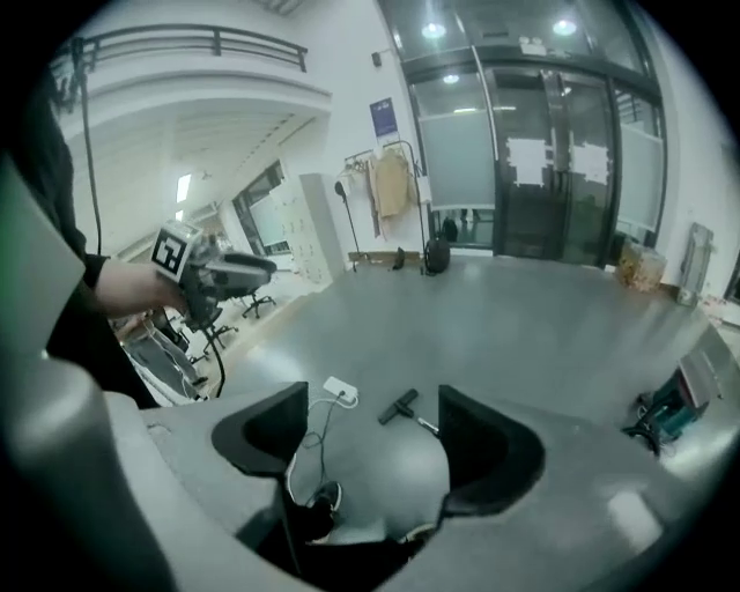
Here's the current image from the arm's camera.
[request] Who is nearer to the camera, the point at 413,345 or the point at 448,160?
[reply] point at 413,345
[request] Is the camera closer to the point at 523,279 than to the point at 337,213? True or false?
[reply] True
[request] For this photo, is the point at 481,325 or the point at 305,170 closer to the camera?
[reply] point at 481,325
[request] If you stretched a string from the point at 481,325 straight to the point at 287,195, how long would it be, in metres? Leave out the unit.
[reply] 3.25
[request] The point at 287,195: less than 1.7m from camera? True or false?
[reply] False
